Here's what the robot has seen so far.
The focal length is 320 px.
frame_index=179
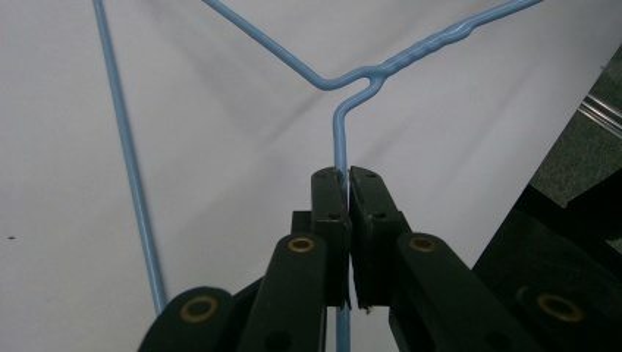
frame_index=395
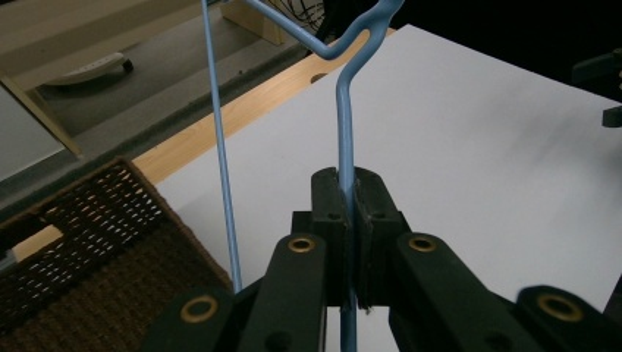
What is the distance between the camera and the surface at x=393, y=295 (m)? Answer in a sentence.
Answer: It's about 0.078 m away.
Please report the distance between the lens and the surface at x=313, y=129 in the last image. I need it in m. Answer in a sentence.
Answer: It's 0.507 m away.
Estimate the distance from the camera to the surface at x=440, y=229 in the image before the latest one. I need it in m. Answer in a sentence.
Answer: The depth is 0.155 m.
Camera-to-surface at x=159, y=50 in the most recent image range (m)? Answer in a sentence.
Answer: Its depth is about 1.785 m.
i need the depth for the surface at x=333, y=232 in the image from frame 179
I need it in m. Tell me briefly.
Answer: 0.074 m, roughly.
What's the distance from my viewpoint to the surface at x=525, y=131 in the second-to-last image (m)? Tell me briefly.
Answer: Looks like 0.178 m.
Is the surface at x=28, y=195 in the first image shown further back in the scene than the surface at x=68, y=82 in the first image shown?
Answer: nope
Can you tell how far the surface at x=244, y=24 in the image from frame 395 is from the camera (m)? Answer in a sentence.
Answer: It's roughly 1.859 m from the lens.
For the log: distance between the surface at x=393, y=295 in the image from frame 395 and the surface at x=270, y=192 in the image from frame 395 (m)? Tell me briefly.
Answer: Approximately 0.368 m.
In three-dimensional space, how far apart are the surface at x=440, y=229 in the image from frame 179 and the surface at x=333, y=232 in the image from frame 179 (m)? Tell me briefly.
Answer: Roughly 0.100 m in a straight line.
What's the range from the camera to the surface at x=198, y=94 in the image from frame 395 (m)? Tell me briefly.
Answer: 1.526 m from the camera.
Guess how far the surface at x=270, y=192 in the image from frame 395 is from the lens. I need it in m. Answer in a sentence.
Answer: That's 0.438 m.
